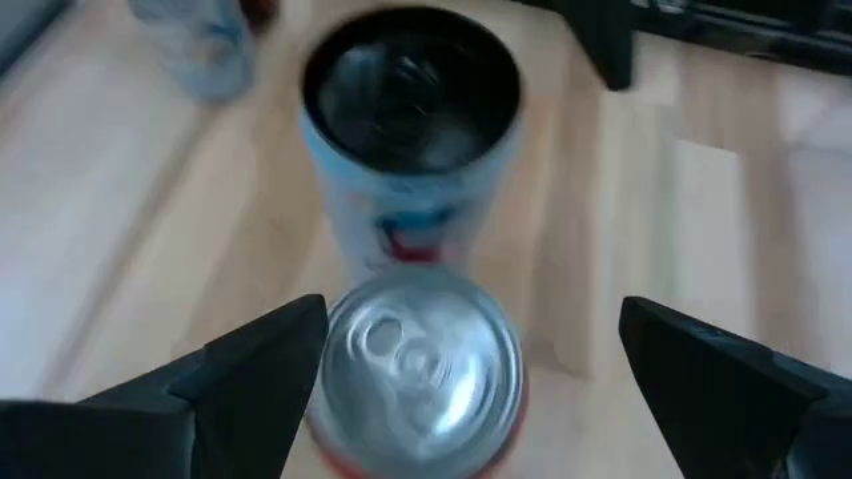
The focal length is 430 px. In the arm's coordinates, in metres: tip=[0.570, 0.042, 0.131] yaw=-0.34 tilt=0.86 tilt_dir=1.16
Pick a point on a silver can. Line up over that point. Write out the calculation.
Silver can: pixel (405, 133)
Where the gripper would land: (473, 321)
Gap right in the picture ≈ -0.019 m
Gap up in the picture ≈ 0.036 m
Picture right, in the arm's axes = (cos(yaw), sin(yaw)) = (cos(-0.34), sin(-0.34)) = (0.943, -0.333)
Picture up, in the arm's axes = (-sin(yaw), cos(yaw)) = (0.333, 0.943)
Move = gap right × picture right + gap up × picture up = -0.019 × (0.943, -0.333) + 0.036 × (0.333, 0.943) = (-0.006, 0.040) m
New position = tip + move = (0.570, 0.042) + (-0.006, 0.040) = (0.564, 0.082) m
Distance to move = √((-0.006)² + 0.040²) = 0.040 m
Lined up before moving (within 0.02 m)? 0.040 ≥ 0.02, so no
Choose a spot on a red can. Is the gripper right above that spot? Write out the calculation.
Red can: pixel (420, 366)
Where the gripper would land: (473, 321)
Gap right in the picture ≈ -0.013 m
Gap up in the picture ≈ -0.011 m
Picture right, in the arm's axes = (cos(yaw), sin(yaw)) = (cos(-0.34), sin(-0.34)) = (0.943, -0.333)
Picture up, in the arm's axes = (-sin(yaw), cos(yaw)) = (0.333, 0.943)
Move = gap right × picture right + gap up × picture up = -0.013 × (0.943, -0.333) + (-0.011) × (0.333, 0.943) = (-0.016, -0.006) m
New position = tip + move = (0.570, 0.042) + (-0.016, -0.006) = (0.554, 0.036) m
Distance to move = √((-0.016)² + (-0.006)²) = 0.017 m
Lined up (within 0.02 m)? 0.017 < 0.02, so yes
